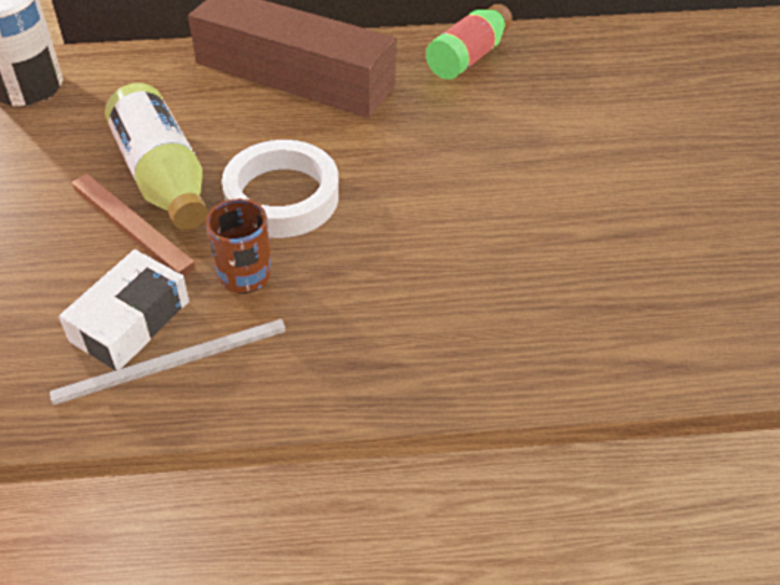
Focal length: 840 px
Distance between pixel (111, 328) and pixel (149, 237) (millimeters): 118
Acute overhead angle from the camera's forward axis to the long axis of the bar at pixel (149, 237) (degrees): 50
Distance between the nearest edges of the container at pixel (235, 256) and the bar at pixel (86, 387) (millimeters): 38
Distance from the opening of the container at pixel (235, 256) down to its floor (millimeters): 62
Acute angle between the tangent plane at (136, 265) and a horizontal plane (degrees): 0
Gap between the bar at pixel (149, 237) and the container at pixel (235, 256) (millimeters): 20
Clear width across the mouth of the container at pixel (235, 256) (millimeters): 43
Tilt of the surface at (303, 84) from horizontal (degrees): 90
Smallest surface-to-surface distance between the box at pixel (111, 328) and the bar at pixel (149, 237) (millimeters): 14
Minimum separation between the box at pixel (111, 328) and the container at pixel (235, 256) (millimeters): 28
